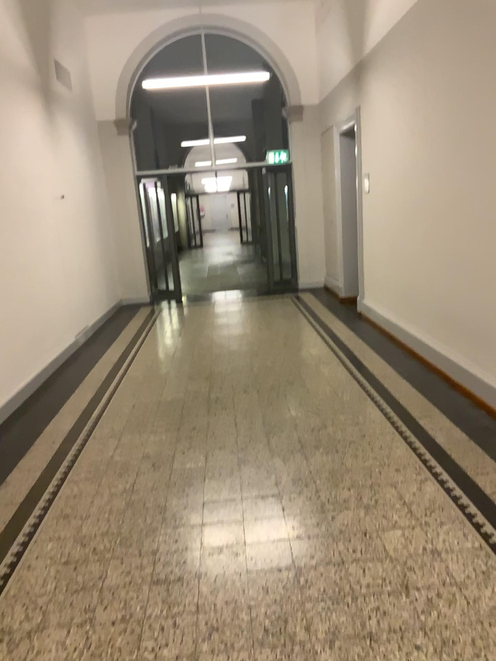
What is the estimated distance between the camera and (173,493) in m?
2.93

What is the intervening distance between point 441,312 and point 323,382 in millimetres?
1110

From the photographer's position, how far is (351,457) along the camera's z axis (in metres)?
3.18

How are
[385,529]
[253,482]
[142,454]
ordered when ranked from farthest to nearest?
[142,454]
[253,482]
[385,529]

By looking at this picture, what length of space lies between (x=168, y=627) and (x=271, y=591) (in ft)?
1.35

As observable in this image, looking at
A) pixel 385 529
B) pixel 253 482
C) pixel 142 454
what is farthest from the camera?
pixel 142 454

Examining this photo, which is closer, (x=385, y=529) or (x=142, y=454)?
(x=385, y=529)

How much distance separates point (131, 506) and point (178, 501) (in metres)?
0.24

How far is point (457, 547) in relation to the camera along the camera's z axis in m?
2.33

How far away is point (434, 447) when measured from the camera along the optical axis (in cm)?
321

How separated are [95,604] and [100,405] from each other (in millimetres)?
2324

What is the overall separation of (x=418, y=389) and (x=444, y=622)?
91.6 inches

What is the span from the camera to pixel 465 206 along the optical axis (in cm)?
397

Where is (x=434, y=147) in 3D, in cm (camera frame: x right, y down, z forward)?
(146, -137, 430)

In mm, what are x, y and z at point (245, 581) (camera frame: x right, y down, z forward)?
(-6, 1031, 2209)

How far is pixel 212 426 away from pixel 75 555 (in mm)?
1459

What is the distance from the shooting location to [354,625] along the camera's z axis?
6.38ft

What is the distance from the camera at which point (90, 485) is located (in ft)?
10.1

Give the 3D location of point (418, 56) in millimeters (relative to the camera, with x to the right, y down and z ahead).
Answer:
(1404, -2180, 4520)

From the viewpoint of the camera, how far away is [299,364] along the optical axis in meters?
4.99

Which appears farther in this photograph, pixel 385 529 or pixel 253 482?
pixel 253 482

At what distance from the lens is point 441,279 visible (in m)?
4.41
